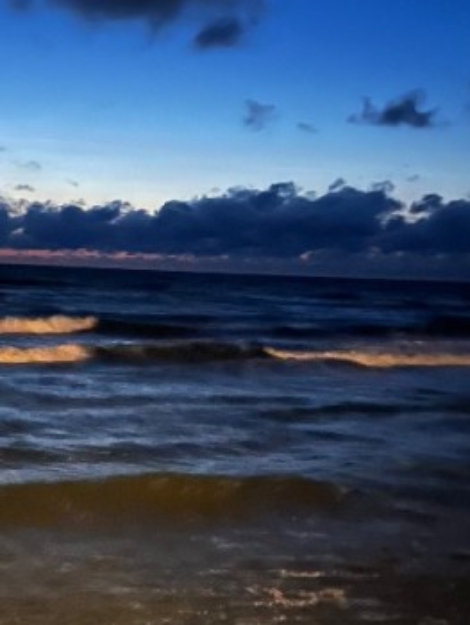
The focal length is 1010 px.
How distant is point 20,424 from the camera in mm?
20223

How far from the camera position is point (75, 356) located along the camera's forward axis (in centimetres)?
3275

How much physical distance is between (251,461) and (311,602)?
7276mm

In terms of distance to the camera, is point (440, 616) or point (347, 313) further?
point (347, 313)

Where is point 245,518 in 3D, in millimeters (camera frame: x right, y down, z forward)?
(149, 2732, 13203)

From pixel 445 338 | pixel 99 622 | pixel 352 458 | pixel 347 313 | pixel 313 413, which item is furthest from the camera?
pixel 347 313

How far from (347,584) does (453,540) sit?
8.80 feet

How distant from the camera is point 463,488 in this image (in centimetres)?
1603

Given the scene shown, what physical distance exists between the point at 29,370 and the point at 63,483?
15.4 meters

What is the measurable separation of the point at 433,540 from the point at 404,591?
2.38m

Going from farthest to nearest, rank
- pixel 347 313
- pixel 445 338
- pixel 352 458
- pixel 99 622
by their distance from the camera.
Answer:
pixel 347 313, pixel 445 338, pixel 352 458, pixel 99 622

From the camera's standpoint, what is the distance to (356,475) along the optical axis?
16.3 meters

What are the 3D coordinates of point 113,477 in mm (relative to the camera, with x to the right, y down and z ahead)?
(-1800, 2446, 14744)

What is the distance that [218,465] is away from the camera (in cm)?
1644

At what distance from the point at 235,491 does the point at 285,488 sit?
84 centimetres

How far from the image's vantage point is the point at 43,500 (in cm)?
1351

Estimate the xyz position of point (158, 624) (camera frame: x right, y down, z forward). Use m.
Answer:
(-0.70, 2.85, 8.96)

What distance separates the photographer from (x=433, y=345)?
40.6m

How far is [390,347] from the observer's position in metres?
39.0

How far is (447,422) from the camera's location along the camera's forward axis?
23.3 m

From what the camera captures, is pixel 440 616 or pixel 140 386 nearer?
pixel 440 616

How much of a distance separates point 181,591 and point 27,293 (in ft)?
141

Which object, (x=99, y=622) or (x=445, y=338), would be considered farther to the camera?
(x=445, y=338)
